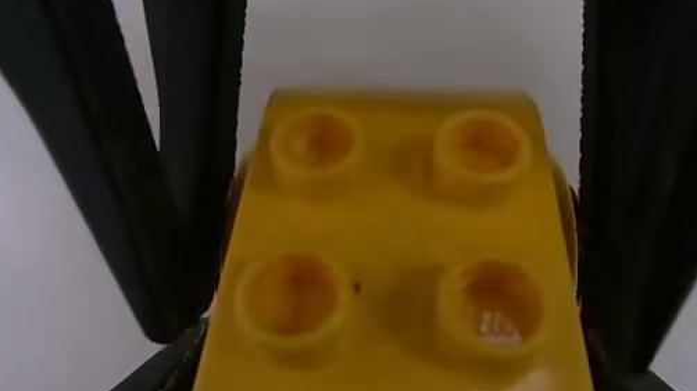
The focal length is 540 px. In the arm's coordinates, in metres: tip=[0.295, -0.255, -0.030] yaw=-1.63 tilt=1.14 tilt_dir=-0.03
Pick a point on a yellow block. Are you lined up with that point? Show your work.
Yellow block: pixel (388, 221)
Where the gripper would land if lowered vertically: (381, 352)
Error right in the picture ≈ 0.004 m
Error up in the picture ≈ -0.002 m
Picture right, in the arm's axes = (cos(yaw), sin(yaw)) = (cos(-1.63), sin(-1.63)) = (-0.059, -0.998)
Picture up, in the arm's axes = (-sin(yaw), cos(yaw)) = (0.998, -0.059)
Move = error right * picture right + error up * picture up = 0.004 * (-0.059, -0.998) + (-0.002) * (0.998, -0.059) = (-0.002, -0.004) m
Goal = tip + move = (0.295, -0.255) + (-0.002, -0.004) = (0.293, -0.259) m
Length of the move = sqrt((-0.002)^2 + (-0.004)^2) = 0.004 m
Lined up (within 0.02 m)? 0.004 < 0.02, so yes
